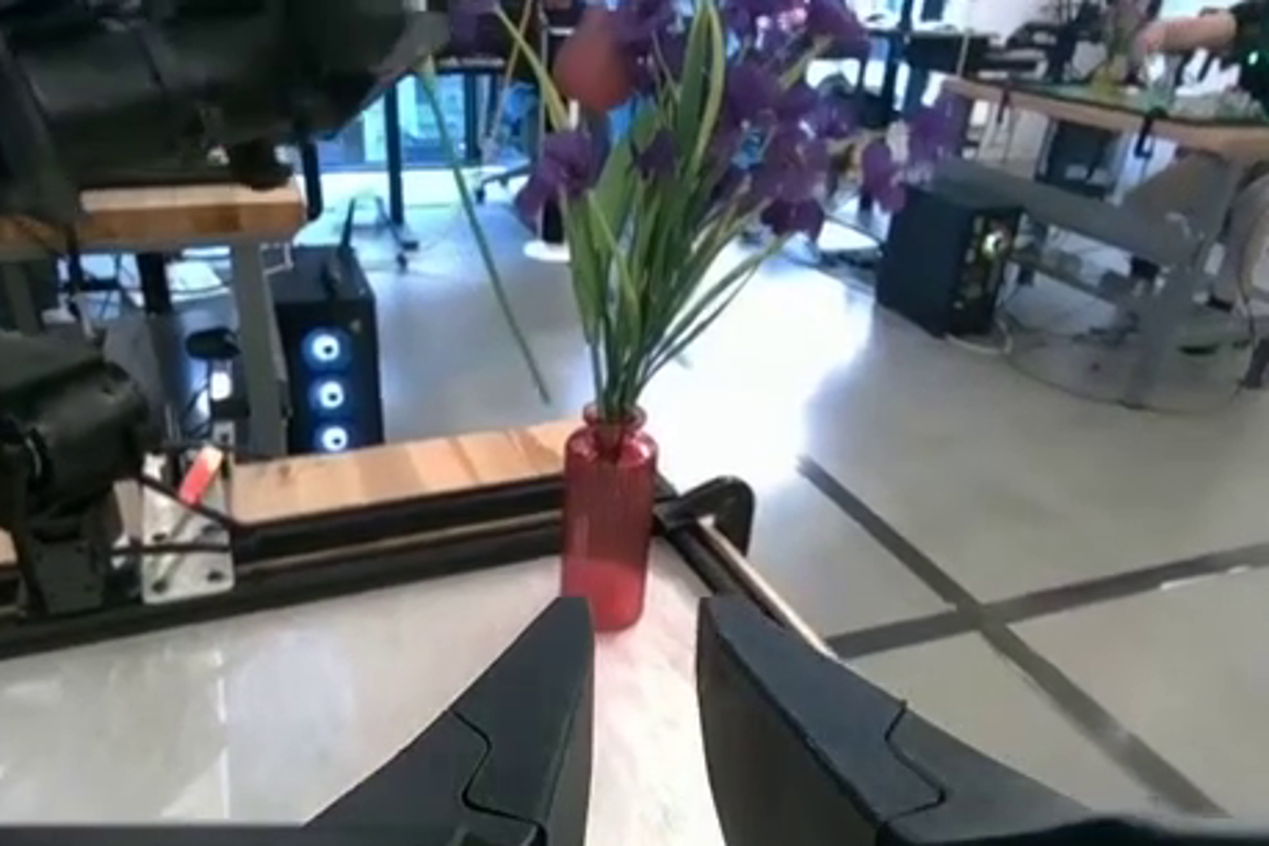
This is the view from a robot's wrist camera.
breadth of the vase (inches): 1.9
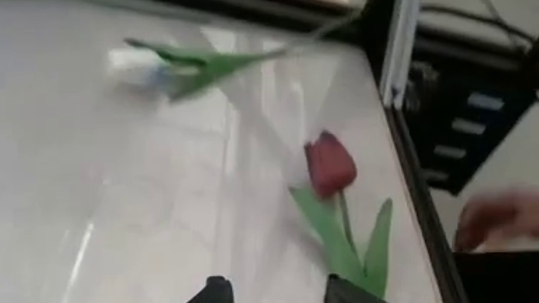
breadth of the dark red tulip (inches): 1.4
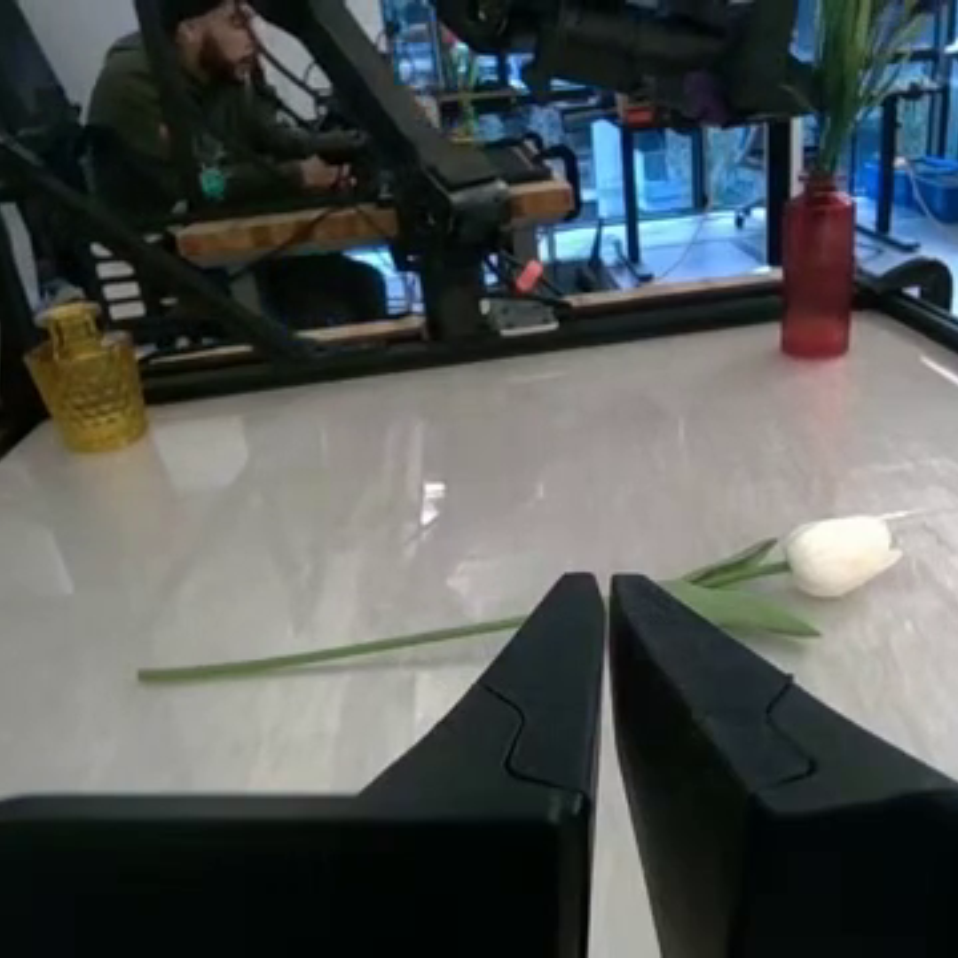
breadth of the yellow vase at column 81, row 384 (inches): 2.8
